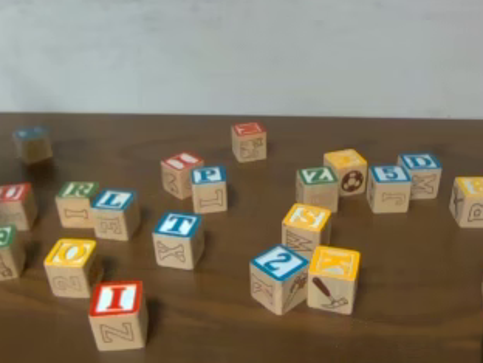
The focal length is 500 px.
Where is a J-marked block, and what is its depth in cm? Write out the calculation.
Location: (279, 269)
Edges: (278, 245), (278, 314)
Apparent size = 314 - 245 = 69 px
Physical size ≈ 4.5 cm
Distance = focal length * physical size / apparent size = 500 * 4.5 / 69 = 32.6 cm
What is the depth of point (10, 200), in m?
0.417
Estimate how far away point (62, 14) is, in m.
0.595
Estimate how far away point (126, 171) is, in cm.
51.3
